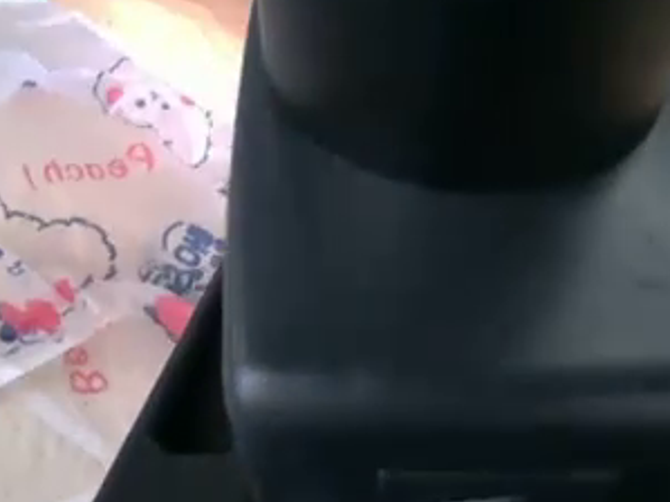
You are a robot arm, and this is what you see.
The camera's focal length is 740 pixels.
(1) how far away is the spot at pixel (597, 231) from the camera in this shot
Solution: 6.3 centimeters
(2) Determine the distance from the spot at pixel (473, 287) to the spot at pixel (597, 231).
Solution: 1.2 centimeters
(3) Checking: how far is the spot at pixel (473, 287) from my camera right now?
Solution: 6.0 centimeters
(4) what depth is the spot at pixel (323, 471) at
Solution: 6.1 centimeters
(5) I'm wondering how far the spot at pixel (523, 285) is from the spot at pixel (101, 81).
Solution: 35.8 centimeters
